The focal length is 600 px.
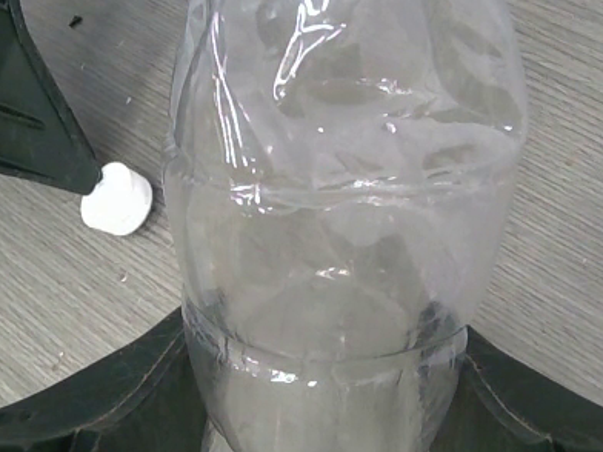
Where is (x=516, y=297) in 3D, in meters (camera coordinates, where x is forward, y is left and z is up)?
(0.234, -0.085, -0.028)

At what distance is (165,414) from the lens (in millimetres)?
99

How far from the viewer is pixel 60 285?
28.6 cm

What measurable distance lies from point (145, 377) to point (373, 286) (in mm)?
52

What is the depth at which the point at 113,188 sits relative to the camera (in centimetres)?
27.1

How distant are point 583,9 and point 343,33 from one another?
160 millimetres

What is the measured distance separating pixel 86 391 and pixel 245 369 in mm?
36

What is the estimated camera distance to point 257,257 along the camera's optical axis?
0.13 meters

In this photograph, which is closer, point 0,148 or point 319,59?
point 319,59

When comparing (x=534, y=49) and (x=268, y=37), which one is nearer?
(x=268, y=37)

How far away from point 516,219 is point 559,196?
20mm

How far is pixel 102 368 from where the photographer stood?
0.10 meters

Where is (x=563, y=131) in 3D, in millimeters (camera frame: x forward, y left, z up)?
(245, -109, 39)

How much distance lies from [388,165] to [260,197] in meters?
0.03

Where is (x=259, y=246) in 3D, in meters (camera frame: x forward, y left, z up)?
(0.131, 0.009, -0.005)

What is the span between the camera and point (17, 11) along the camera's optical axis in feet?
0.74

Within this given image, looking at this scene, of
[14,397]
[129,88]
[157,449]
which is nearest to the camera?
[157,449]

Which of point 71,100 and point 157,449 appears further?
point 71,100

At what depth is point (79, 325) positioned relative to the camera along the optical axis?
0.28 metres

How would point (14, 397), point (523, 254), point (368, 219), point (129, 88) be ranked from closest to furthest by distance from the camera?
point (368, 219) → point (523, 254) → point (14, 397) → point (129, 88)

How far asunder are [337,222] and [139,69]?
8.16 inches

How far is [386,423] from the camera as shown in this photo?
11.8 cm

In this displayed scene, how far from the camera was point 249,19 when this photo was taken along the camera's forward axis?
15.1 cm
